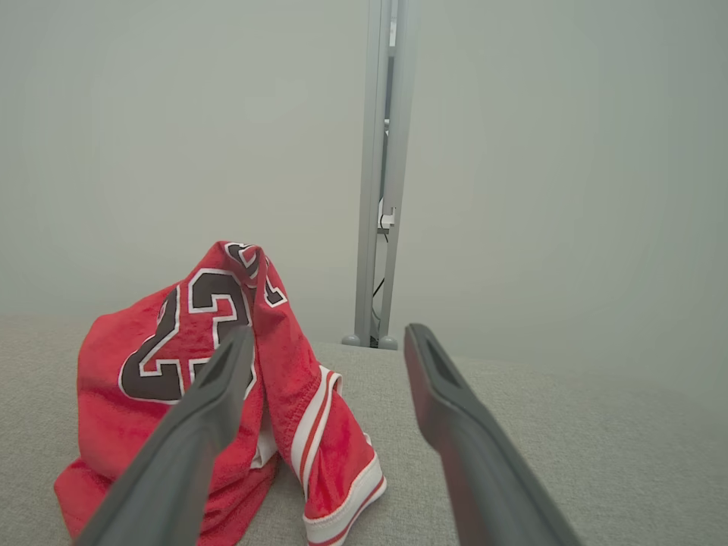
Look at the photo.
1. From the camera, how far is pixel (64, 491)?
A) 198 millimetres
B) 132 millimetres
A)
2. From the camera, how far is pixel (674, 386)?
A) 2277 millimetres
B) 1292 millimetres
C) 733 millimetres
C)
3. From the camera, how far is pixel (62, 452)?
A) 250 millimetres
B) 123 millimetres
A)
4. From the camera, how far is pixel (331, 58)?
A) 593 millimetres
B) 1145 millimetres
A)
